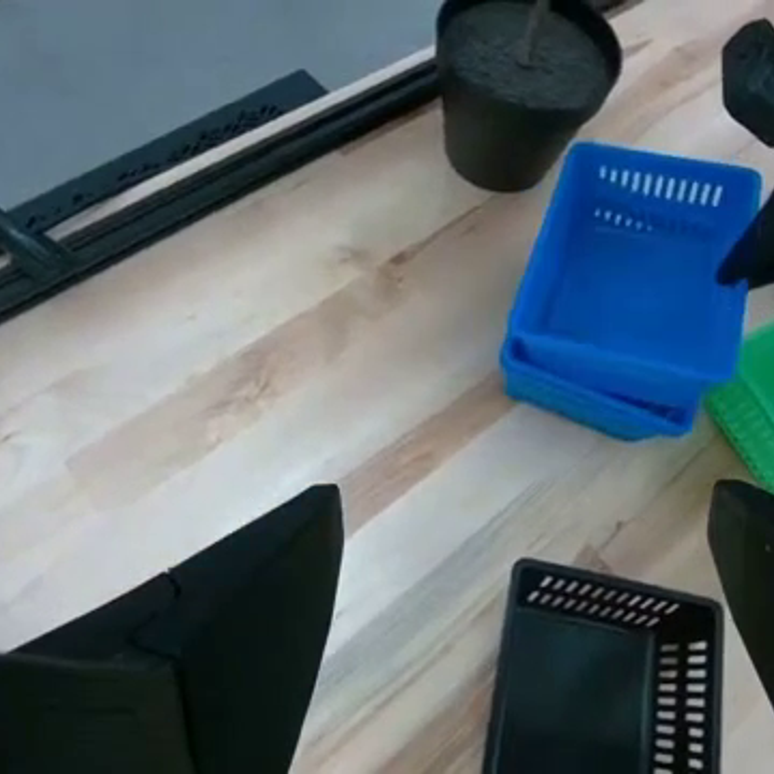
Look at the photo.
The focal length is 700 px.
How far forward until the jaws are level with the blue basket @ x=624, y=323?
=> 356mm
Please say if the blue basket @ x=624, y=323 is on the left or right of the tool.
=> Right
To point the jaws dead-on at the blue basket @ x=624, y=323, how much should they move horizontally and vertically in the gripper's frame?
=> Right 96mm / down 59mm
